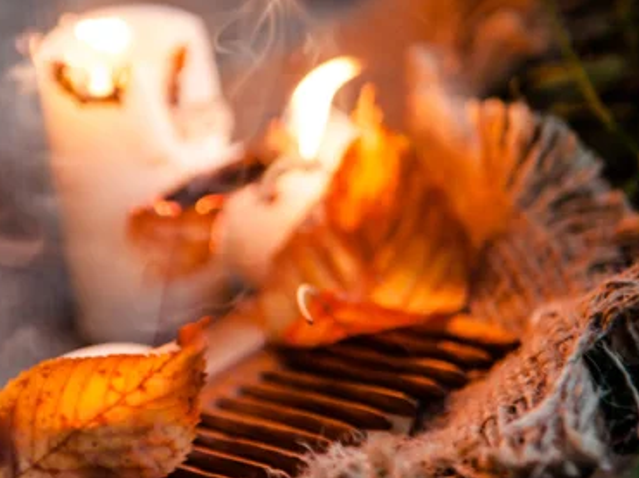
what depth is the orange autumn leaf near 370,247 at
Approx. 0.397 metres.
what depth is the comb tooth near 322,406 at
Approx. 0.345 metres.
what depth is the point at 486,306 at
Approx. 0.382 metres.
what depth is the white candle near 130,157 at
Approx. 0.393 metres.
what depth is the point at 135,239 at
Approx. 0.400 metres.
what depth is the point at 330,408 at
Approx. 0.344 metres.
